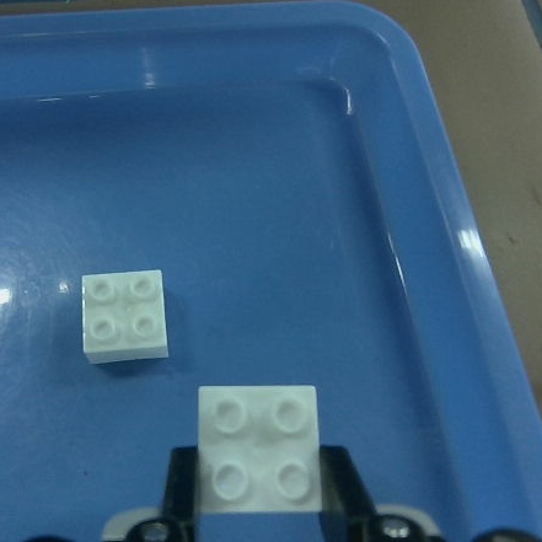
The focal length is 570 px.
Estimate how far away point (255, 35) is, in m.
0.274
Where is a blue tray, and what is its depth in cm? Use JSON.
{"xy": [256, 153], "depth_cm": 27.9}
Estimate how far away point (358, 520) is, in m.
0.114
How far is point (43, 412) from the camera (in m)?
0.228
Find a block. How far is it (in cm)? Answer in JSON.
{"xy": [258, 443], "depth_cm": 15.1}
